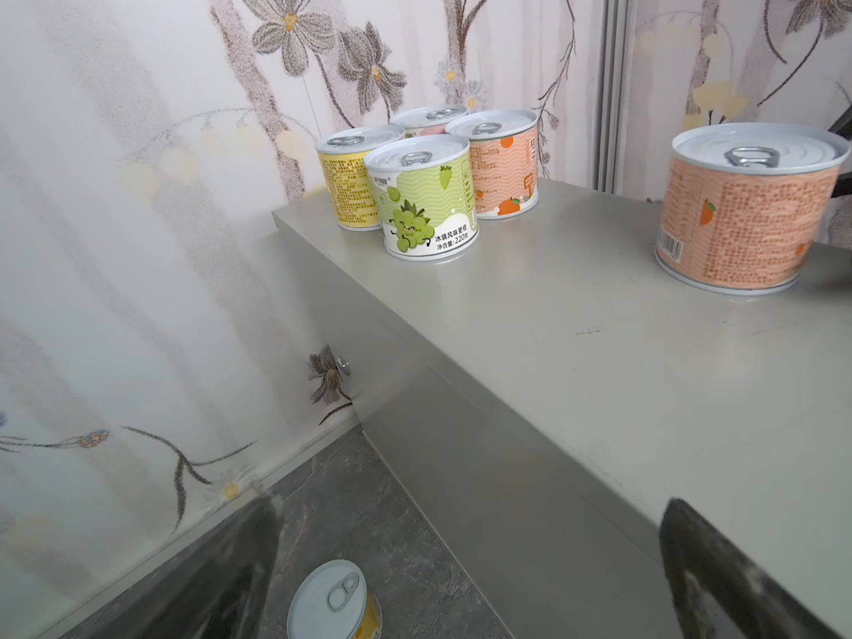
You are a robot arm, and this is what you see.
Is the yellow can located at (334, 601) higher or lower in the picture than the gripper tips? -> lower
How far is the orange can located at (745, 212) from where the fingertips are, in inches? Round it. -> 7
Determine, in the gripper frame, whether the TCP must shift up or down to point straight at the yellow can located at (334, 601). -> down
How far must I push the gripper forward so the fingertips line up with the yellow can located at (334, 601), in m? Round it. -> 0.15
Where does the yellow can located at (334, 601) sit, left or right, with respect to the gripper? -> left
